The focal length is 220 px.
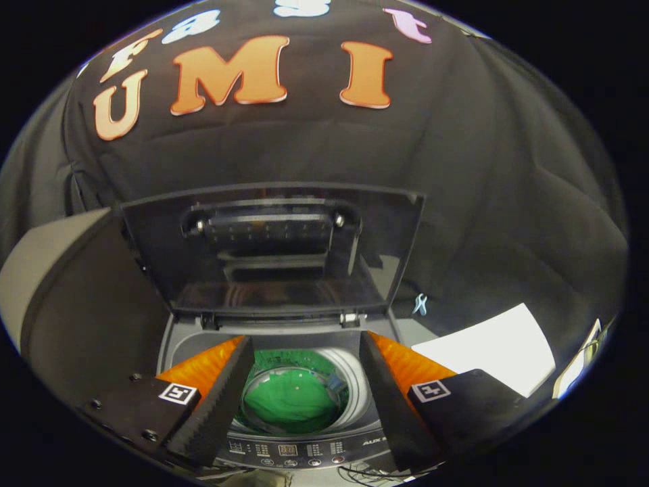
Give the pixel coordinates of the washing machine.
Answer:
(302, 406)

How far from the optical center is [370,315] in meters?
0.330

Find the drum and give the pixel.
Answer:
(353, 379)

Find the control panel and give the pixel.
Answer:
(302, 450)

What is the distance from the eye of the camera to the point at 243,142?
60.1cm

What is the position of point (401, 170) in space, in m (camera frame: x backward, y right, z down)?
(-0.711, 0.276, -0.297)

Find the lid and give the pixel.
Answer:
(268,250)

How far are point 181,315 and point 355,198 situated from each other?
1.053ft

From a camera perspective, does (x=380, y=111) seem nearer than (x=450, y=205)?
Yes

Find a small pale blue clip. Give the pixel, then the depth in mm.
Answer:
[420,304], 1135 mm

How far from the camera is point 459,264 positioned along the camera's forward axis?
937mm

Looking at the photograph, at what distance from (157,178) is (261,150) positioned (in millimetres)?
423

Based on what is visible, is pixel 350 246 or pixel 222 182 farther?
pixel 222 182

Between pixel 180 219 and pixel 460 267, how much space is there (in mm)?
1115

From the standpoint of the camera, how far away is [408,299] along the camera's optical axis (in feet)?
3.679

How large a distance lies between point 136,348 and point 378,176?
82.4cm

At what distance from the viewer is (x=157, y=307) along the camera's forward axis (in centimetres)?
28.4

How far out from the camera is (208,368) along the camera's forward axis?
0.294ft

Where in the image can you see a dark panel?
(92, 304)

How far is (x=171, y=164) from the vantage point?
598 mm

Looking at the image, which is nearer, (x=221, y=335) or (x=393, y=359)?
(x=393, y=359)

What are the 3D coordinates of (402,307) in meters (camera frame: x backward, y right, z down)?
(-1.158, 0.449, 0.409)

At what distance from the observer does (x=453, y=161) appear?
693 mm
